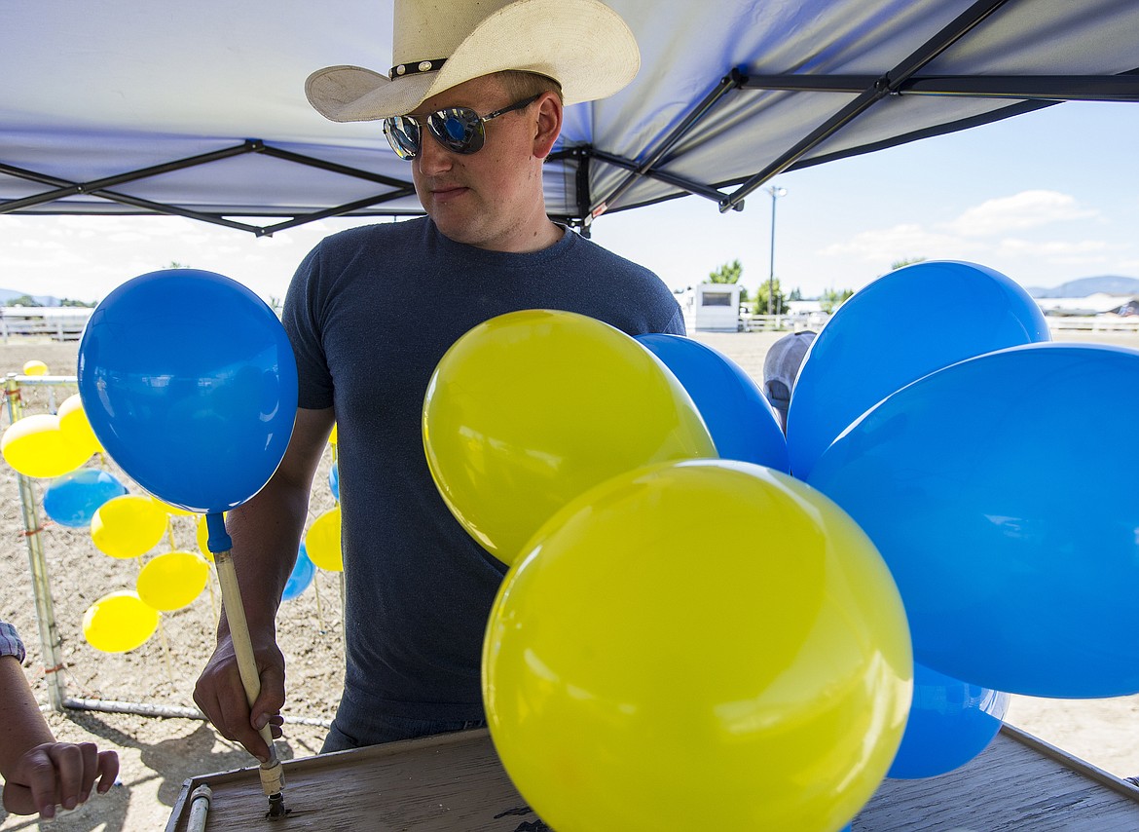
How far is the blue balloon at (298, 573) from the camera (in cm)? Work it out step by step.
Edges: (304, 544), (283, 601)
Physical size ≈ 32.5 cm
Apparent size = √((304 - 283)² + (601 - 544)²) = 61 px
Focal length ≈ 660 px
Depth = focal length · physical size / apparent size = 660 · 32.5 / 61 = 351.6 cm
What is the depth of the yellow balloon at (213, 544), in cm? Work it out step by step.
Edges: (212, 514), (212, 561)
Physical size ≈ 21.7 cm
Apparent size = 561 - 514 = 47 px
Depth = focal length · physical size / apparent size = 660 · 21.7 / 47 = 304.7 cm
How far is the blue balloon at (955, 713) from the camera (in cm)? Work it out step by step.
Edges: (918, 663), (890, 778)
Physical size ≈ 13.9 cm
Apparent size = √((918 - 890)² + (778 - 663)²) = 118 px
Depth = focal length · physical size / apparent size = 660 · 13.9 / 118 = 77.7 cm
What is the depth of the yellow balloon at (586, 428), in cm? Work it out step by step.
Edges: (440, 494), (673, 374)
Physical size ≈ 24.9 cm
Apparent size = √((673 - 440)² + (494 - 374)²) = 262 px
Depth = focal length · physical size / apparent size = 660 · 24.9 / 262 = 62.7 cm
